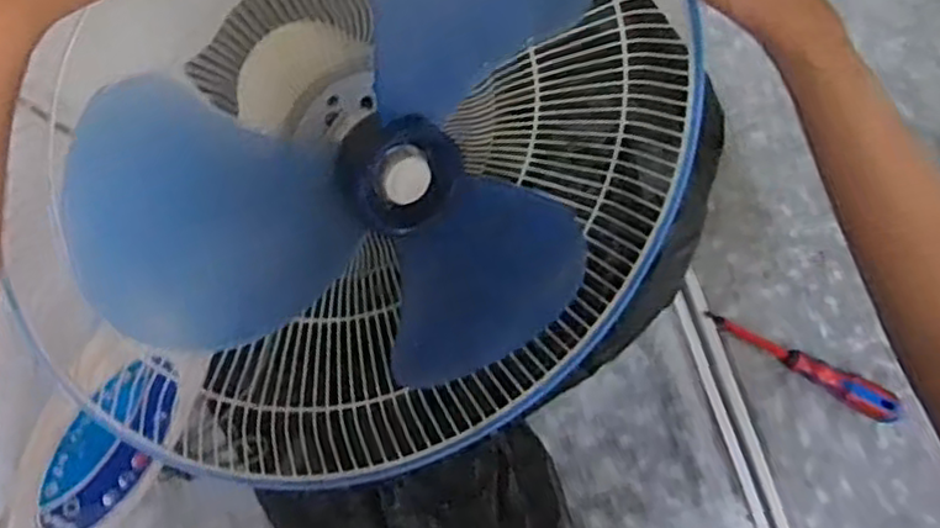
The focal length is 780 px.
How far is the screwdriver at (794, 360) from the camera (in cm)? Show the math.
Opposite edges: (709, 318), (901, 415)
Real size parallel to the image plane ≈ 17.1 cm
Size in pixels = √((901 - 709)² + (415 - 318)²) = 215 px
Depth = focal length · real size / size in pixels = 780 · 17.1 / 215 = 62.0 cm
